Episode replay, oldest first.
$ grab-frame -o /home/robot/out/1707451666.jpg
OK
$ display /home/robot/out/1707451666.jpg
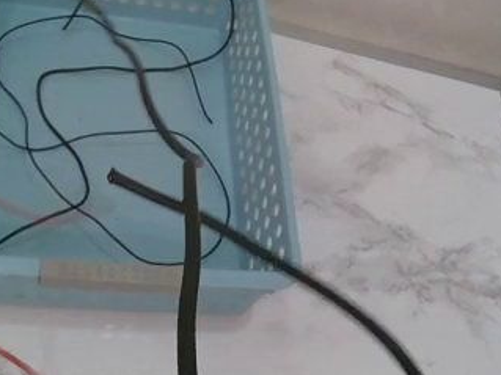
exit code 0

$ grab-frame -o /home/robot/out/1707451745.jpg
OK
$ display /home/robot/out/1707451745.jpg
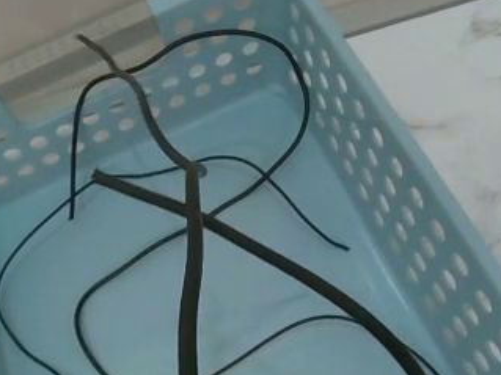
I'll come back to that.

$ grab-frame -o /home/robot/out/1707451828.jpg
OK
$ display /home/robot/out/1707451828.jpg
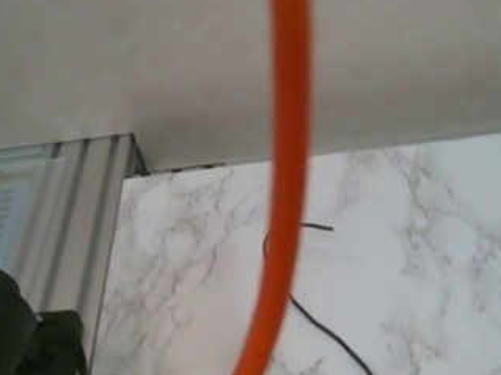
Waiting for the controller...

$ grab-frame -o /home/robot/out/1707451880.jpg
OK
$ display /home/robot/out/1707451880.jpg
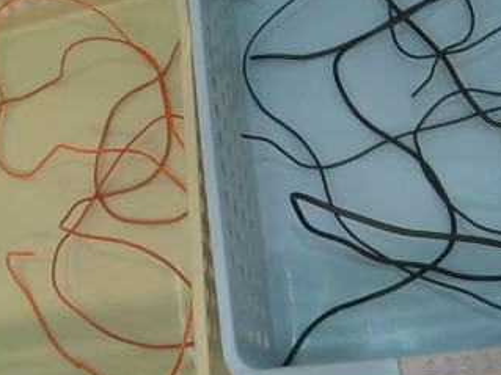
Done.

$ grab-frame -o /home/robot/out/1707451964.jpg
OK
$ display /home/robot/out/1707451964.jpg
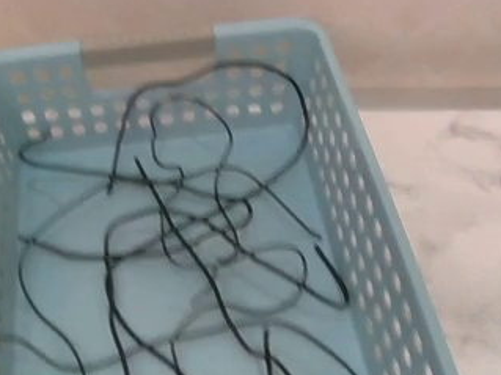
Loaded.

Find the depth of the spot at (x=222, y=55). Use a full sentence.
From the look of it, the spot at (x=222, y=55) is 383 millimetres from the camera.
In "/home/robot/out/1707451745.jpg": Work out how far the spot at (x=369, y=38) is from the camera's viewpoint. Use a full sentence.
The spot at (x=369, y=38) has a depth from the camera of 364 millimetres.
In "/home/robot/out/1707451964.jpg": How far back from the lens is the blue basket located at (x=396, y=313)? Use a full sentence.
The distance from the camera to the blue basket located at (x=396, y=313) is 294 millimetres.
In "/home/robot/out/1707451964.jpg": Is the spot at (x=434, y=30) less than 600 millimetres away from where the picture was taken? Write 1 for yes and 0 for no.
1
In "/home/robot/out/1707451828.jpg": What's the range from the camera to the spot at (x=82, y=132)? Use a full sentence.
Looking through the camera, the spot at (x=82, y=132) is about 590 millimetres away.
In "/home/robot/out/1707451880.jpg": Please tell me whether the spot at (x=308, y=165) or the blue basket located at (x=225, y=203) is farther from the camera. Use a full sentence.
Between the spot at (x=308, y=165) and the blue basket located at (x=225, y=203), the object deeper in the scene is the spot at (x=308, y=165).
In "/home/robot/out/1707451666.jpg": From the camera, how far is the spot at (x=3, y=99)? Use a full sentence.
The camera sees the spot at (x=3, y=99) at a depth of 448 millimetres.
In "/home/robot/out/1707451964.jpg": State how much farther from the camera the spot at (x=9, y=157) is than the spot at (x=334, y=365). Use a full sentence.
Depth-wise, the spot at (x=9, y=157) exceeds the spot at (x=334, y=365) by 50 millimetres.
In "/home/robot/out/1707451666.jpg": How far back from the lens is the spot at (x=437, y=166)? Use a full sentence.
Along the camera's viewing axis, the spot at (x=437, y=166) is 546 millimetres out.
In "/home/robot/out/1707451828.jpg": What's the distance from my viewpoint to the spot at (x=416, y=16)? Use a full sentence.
The spot at (x=416, y=16) lies at roughly 523 millimetres from the camera.
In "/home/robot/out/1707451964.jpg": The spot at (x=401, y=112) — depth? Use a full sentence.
The spot at (x=401, y=112) is at a depth of 456 millimetres.
